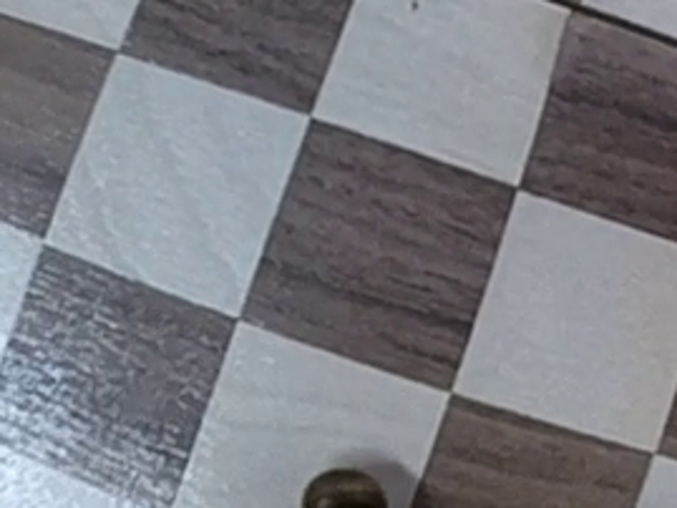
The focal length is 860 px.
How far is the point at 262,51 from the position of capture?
0.392 ft

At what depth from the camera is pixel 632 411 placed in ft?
0.371

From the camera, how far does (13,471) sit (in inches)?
4.54

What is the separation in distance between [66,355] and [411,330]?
48mm

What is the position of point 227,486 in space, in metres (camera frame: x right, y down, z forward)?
(-0.015, 0.032, 0.114)

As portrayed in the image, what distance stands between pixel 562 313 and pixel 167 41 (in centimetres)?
6.8

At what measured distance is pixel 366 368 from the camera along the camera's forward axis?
11.5 cm

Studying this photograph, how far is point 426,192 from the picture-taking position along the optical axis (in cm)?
11.7

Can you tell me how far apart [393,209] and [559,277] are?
0.025 meters

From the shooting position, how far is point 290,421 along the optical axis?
11.5 cm

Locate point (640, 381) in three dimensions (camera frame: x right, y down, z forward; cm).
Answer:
(4.2, 1.8, 11.3)

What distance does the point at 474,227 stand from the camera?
0.382ft

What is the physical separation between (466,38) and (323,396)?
5.4cm

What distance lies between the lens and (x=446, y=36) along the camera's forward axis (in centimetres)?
11.9

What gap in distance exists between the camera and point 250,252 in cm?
11.7

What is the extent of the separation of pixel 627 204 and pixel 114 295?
0.240ft

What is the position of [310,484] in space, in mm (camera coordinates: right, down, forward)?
(-4, 30, 109)

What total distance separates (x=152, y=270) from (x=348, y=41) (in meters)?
0.043
